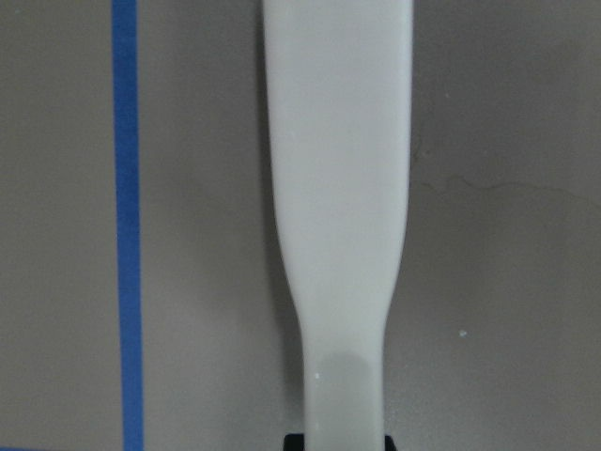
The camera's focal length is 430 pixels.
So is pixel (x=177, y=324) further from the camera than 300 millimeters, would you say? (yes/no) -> No
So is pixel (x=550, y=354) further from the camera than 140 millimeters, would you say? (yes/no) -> Yes
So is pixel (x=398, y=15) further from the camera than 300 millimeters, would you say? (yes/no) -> No
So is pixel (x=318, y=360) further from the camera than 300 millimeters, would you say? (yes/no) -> No
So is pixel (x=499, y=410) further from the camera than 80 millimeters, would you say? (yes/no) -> Yes
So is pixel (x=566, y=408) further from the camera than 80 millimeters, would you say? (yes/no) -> Yes
